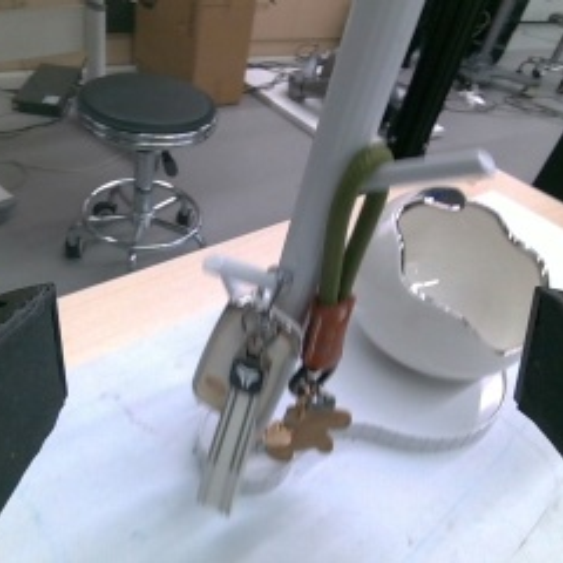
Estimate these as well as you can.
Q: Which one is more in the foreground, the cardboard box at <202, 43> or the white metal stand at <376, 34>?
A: The white metal stand
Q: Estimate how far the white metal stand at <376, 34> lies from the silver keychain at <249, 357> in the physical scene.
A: 13.0 centimetres
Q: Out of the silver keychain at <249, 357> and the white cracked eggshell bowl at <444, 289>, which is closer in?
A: The silver keychain
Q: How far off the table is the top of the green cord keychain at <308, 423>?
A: 19.7 centimetres
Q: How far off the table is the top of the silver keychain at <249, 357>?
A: 15.1 centimetres
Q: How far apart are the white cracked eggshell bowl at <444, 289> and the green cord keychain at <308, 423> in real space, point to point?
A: 20.1 centimetres
